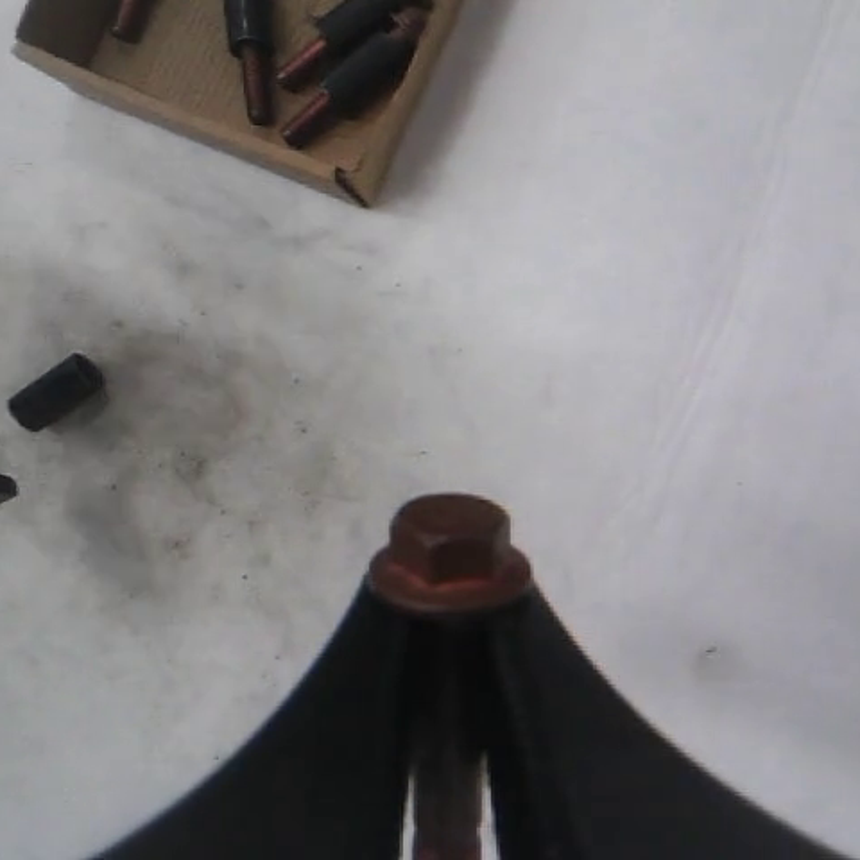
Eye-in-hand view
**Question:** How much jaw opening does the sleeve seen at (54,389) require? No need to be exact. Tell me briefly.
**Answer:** Around 2cm, I'd say.

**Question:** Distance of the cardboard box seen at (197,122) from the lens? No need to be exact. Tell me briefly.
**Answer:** Approximately 34cm.

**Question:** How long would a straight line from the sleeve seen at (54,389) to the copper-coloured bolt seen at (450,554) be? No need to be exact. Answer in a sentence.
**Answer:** The distance is about 30cm.

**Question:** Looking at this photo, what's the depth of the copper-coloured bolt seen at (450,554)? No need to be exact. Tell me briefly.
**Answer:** About 10cm.

